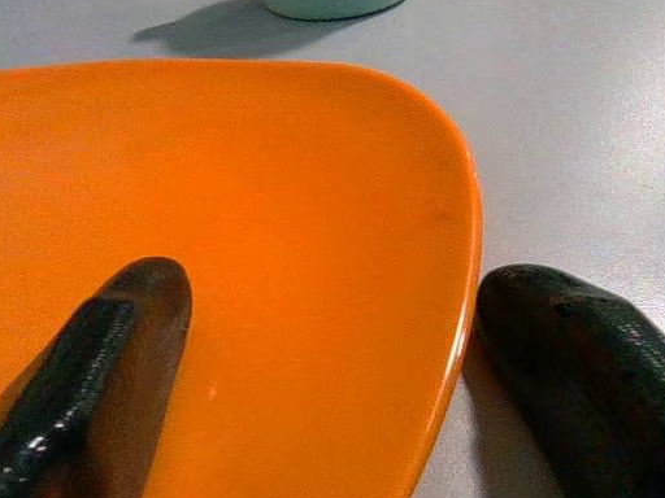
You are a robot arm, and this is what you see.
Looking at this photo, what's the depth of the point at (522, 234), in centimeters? around 12.5 cm
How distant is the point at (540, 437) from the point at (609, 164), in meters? around 0.092 m
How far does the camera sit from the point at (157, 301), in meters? around 0.084 m
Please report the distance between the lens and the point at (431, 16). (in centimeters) around 24.3 cm
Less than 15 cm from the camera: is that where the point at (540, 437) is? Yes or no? yes
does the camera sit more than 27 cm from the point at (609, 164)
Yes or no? no
